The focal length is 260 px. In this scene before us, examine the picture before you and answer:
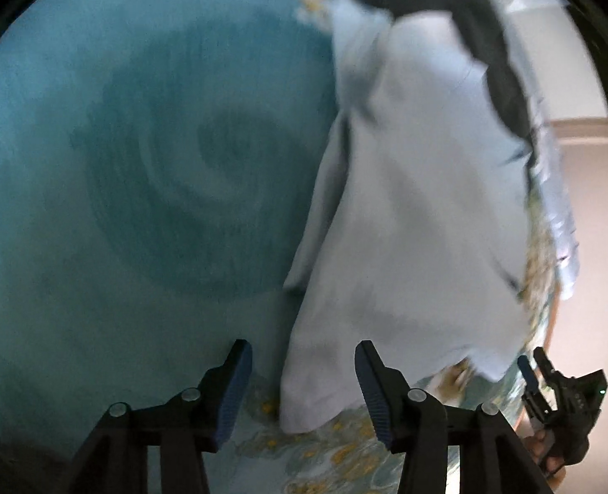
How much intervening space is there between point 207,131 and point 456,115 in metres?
0.21

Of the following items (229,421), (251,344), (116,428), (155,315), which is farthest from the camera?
(251,344)

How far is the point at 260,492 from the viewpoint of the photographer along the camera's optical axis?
124mm

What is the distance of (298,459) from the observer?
0.14 meters

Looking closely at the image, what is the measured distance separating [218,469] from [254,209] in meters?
0.17

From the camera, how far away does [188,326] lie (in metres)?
0.11

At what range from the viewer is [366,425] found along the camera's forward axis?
0.17 meters

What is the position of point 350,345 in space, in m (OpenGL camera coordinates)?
(0.029, -0.059, -0.147)

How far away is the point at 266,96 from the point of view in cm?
13.8

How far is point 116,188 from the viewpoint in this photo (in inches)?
3.94

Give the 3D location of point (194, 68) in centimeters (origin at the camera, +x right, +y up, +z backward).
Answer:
(-6.4, 11.1, -11.8)

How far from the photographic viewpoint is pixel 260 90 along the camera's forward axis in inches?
5.36

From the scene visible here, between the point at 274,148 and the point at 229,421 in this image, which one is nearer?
the point at 229,421

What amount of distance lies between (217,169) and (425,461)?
14.5 cm

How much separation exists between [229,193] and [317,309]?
0.08 m

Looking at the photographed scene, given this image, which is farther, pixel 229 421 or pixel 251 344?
pixel 251 344

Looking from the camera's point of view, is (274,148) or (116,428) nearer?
(116,428)

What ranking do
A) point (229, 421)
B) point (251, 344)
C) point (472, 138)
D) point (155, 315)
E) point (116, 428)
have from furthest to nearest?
point (472, 138)
point (251, 344)
point (155, 315)
point (229, 421)
point (116, 428)

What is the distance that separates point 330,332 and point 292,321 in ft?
0.08

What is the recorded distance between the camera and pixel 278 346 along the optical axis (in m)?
0.14

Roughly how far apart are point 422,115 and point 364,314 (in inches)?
6.40

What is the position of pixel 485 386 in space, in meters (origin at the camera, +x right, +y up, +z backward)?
(0.255, -0.185, -0.251)

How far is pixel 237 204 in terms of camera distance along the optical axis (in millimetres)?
128
